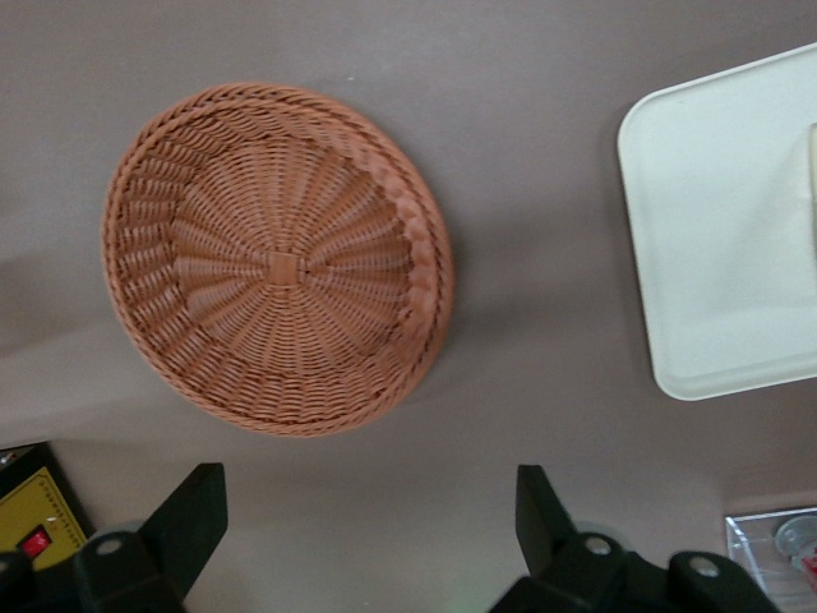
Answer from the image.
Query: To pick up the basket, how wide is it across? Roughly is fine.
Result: 29 cm
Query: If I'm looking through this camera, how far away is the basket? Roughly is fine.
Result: 44 cm
